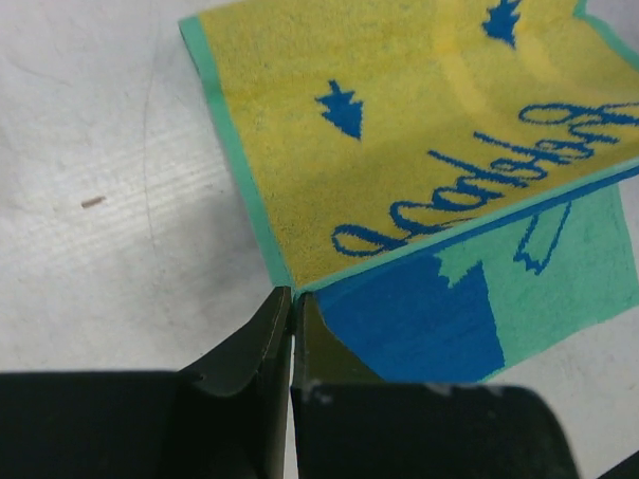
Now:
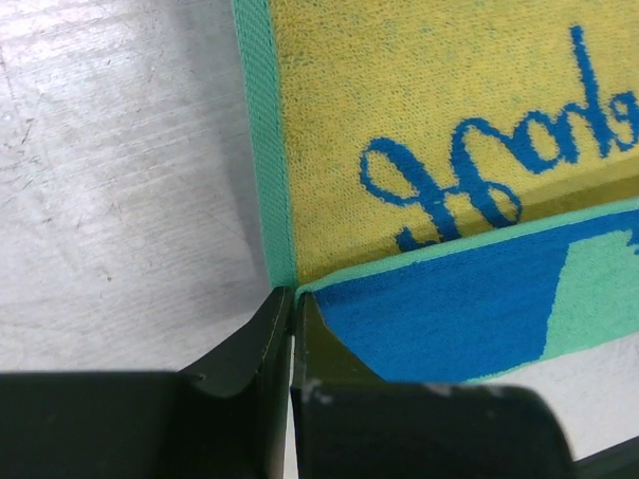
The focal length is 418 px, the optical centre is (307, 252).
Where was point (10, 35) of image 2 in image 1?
[158, 233]
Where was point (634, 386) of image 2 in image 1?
[597, 405]
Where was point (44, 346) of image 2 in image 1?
hidden
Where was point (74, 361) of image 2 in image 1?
hidden
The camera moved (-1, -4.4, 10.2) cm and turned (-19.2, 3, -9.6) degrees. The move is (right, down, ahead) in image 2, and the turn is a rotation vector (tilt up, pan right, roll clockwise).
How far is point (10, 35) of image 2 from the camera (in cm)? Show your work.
Same point in image 1: (158, 233)
Lens distortion: small
Without the rotation = (158, 233) rotated by (19.2, -3, 9.6) degrees = (137, 53)
Shift in x = 137 - 10 = 127 px
Pixels from centre = 137 - 307 = -170 px
Depth = (focal length · move right - pixels from centre · move ahead) / shift = (418 · (-1) - (-170) · 10.2) / 127 = (-418 - (-1734)) / 127 = 1316 / 127 = 10.4 cm
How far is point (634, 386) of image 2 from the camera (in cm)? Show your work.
Same point in image 1: (597, 405)
Lens distortion: small
Without the rotation = (597, 405) rotated by (19.2, -3, 9.6) degrees = (531, 296)
Shift in x = 531 - 634 = -103 px
Pixels from centre = 531 - 307 = 224 px
Depth = (focal length · move right - pixels from centre · move ahead) / shift = (418 · (-1) - 224 · 10.2) / (-103) = (-418 - 2284.8) / (-103) = -2702.8 / (-103) = 26.2 cm
